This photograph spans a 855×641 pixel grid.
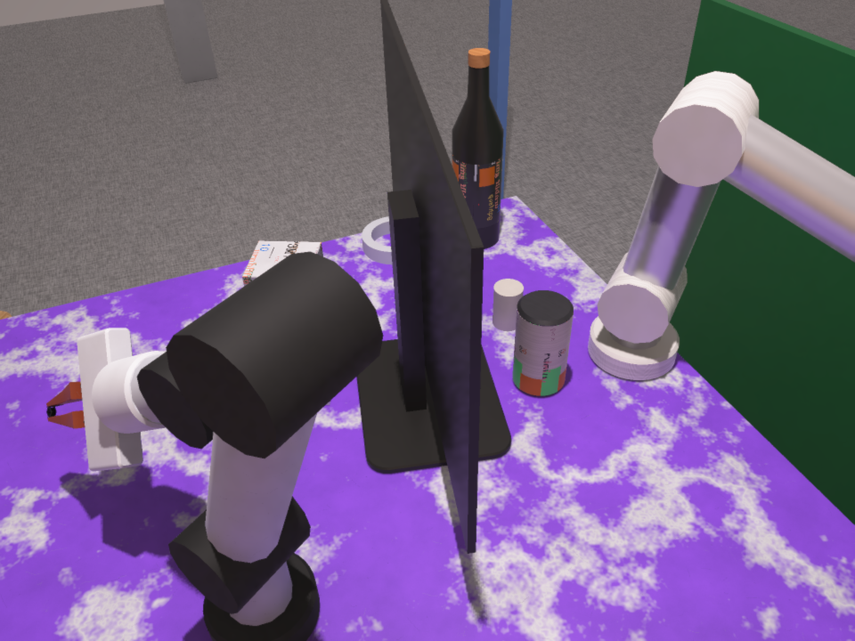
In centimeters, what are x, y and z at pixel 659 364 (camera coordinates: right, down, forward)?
(28.9, 5.5, 90.0)

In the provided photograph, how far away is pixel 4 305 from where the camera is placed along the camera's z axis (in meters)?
2.257

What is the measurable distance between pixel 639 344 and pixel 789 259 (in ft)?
1.442

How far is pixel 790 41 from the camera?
106.3cm

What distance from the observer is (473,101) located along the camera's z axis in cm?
102.3

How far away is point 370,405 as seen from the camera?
34.78 inches

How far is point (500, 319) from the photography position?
989mm

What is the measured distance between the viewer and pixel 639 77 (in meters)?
3.536

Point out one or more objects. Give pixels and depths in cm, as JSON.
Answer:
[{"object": "cylinder", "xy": [506, 304], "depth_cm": 96.9}, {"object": "bottle", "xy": [479, 150], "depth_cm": 104.5}]

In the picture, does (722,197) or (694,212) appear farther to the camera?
(722,197)

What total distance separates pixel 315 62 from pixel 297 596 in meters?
3.573

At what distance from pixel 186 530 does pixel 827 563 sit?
60.7 cm

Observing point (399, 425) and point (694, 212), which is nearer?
point (694, 212)

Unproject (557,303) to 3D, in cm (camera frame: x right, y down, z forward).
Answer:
(15.2, -2.0, 84.8)

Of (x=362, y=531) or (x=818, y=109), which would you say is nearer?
(x=362, y=531)

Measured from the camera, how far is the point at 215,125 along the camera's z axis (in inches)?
127.94

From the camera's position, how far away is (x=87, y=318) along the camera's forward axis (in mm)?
1047

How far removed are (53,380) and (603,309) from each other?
713mm
